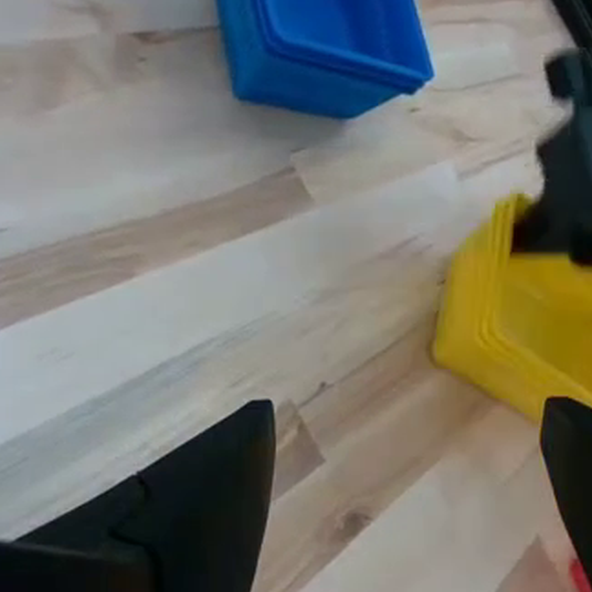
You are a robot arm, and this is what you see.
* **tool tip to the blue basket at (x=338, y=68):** 27.4 cm.
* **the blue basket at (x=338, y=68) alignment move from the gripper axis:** 2.0 cm left / 7.7 cm up.
